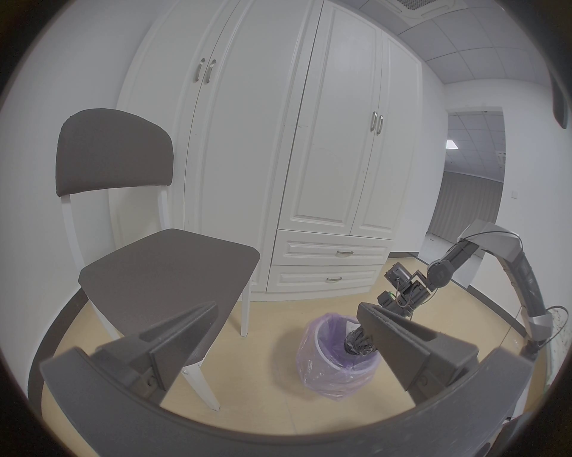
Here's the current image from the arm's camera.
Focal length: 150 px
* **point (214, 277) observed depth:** 31 centimeters
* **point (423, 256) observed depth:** 209 centimeters
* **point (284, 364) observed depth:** 50 centimeters
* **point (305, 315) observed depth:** 78 centimeters
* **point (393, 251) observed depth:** 178 centimeters
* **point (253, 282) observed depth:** 76 centimeters
